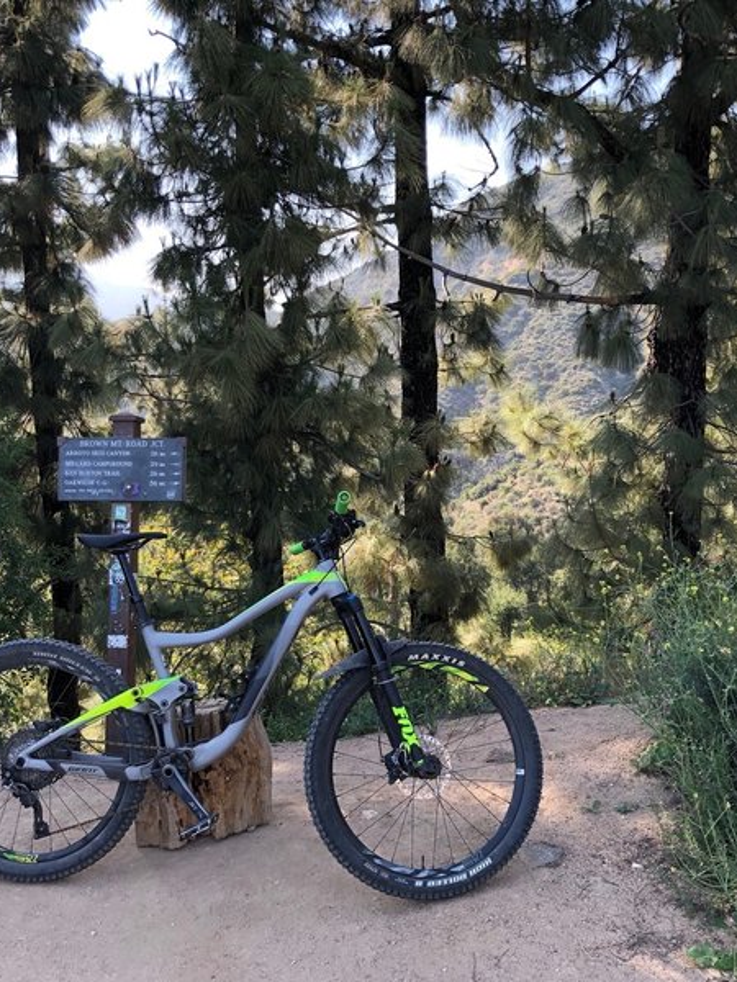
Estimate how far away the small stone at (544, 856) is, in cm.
303.9
